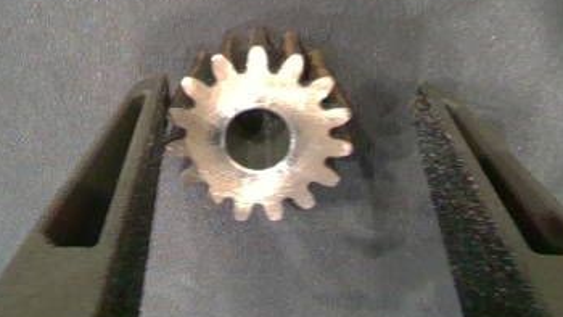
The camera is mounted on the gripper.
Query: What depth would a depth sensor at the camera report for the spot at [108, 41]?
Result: 133 mm.
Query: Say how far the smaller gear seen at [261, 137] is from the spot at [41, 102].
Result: 64 mm.
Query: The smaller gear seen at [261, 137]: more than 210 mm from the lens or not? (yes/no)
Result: No.
